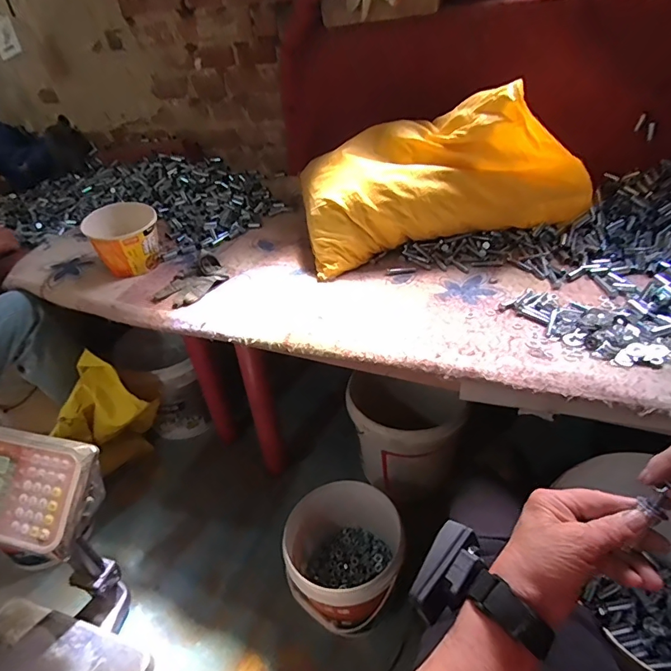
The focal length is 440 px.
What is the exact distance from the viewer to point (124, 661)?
2.466 feet

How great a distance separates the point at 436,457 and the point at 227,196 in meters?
0.846

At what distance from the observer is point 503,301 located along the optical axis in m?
0.761

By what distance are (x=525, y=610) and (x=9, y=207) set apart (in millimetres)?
1637

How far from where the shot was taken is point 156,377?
111.4 cm

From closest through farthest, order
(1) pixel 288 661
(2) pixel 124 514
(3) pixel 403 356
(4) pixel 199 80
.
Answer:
(3) pixel 403 356
(1) pixel 288 661
(2) pixel 124 514
(4) pixel 199 80

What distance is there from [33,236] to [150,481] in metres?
0.715

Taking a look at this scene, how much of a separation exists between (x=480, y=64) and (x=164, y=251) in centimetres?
80.9

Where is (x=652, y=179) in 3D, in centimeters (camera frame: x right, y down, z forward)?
(64.0, -31.6, 89.8)

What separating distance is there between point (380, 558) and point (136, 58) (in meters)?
1.417

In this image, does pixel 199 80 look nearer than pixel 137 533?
No

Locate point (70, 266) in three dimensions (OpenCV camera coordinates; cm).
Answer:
(-59.1, -15.4, 99.3)

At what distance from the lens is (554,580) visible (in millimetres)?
303

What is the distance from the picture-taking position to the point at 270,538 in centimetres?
101.3

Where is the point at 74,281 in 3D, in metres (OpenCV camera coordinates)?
(-0.559, -0.116, 0.952)

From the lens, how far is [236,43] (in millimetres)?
1098

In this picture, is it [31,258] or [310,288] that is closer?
[310,288]

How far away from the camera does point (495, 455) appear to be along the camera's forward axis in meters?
0.986

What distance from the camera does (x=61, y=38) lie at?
4.182 feet

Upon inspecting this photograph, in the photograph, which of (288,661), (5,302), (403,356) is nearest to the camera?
(403,356)

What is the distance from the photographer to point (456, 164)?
878 millimetres

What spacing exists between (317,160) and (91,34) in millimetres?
826

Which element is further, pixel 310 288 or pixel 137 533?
pixel 137 533
